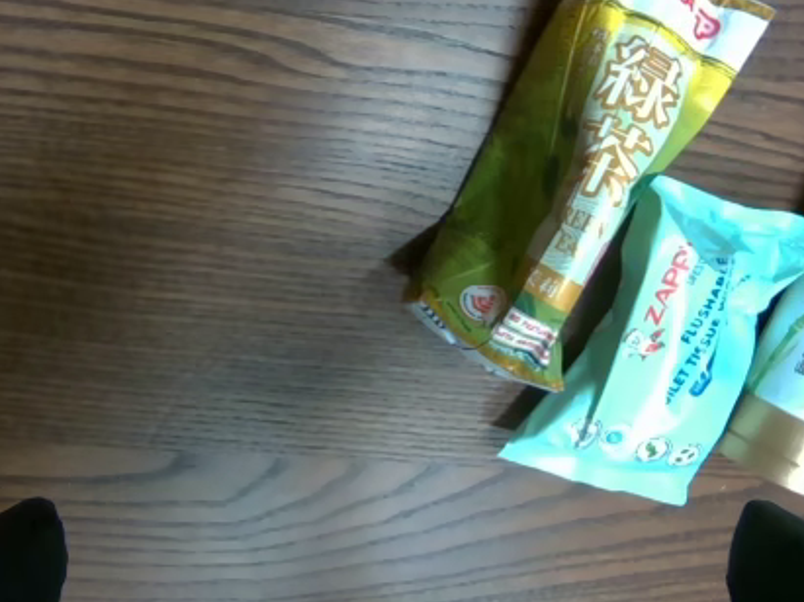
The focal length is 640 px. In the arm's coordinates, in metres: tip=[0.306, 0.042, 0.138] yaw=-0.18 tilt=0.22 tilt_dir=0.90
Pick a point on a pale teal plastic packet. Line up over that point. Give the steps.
Pale teal plastic packet: at (621, 434)
Spot straight below the gripper: (342, 298)
Gap right in the picture: about 0.100 m
Gap up in the picture: about -0.046 m
Picture right, in the arm's axes = (cos(yaw), sin(yaw)) = (cos(-0.18), sin(-0.18)) = (0.984, -0.179)
Picture up, in the arm's axes = (-sin(yaw), cos(yaw)) = (0.179, 0.984)
Move = gap right * picture right + gap up * picture up = 0.100 * (0.984, -0.179) + (-0.046) * (0.179, 0.984) = (0.090, -0.063) m
Goal = tip + move = (0.306, 0.042) + (0.090, -0.063) = (0.396, -0.021) m
Length of the move = sqrt(0.090^2 + (-0.063)^2) = 0.110 m
Lined up before moving (within 0.02 m)? 0.110 >= 0.02, so no
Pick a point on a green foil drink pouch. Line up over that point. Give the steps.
Green foil drink pouch: at (650, 36)
Spot straight below the gripper: (342, 298)
Gap right in the picture: about 0.082 m
Gap up in the picture: about 0.086 m
Picture right, in the arm's axes = (cos(yaw), sin(yaw)) = (cos(-0.18), sin(-0.18)) = (0.984, -0.179)
Picture up, in the arm's axes = (-sin(yaw), cos(yaw)) = (0.179, 0.984)
Move = gap right * picture right + gap up * picture up = 0.082 * (0.984, -0.179) + 0.086 * (0.179, 0.984) = (0.096, 0.070) m
Goal = tip + move = (0.306, 0.042) + (0.096, 0.070) = (0.402, 0.112) m
Length of the move = sqrt(0.096^2 + 0.070^2) = 0.119 m
Lined up before moving (within 0.02 m)? 0.119 >= 0.02, so no
